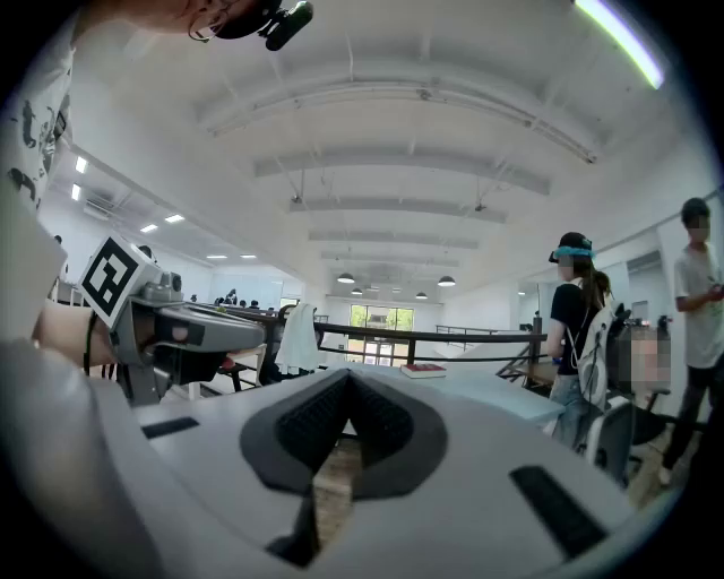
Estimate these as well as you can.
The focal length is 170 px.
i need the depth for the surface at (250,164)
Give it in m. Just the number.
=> 2.466
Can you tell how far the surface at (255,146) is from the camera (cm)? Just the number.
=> 208.4
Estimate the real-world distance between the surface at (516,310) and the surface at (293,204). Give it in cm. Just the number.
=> 633.7
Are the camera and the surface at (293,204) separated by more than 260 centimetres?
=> yes
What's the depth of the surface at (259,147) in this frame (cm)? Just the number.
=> 212.9
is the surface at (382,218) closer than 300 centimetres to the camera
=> no
